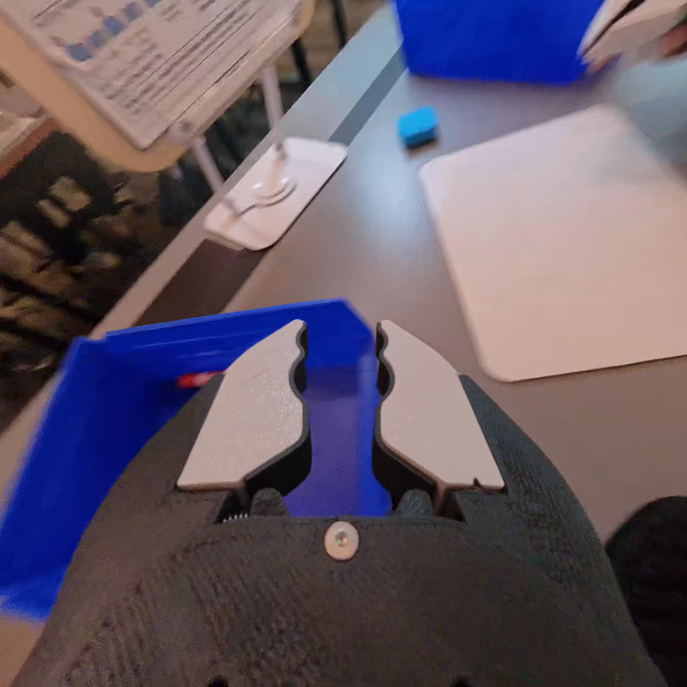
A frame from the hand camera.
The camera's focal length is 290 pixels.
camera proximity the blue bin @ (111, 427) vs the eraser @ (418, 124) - the blue bin
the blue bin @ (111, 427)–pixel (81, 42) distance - 34.6 centimeters
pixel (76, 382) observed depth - 27.9 centimeters
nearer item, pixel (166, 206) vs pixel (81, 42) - pixel (81, 42)
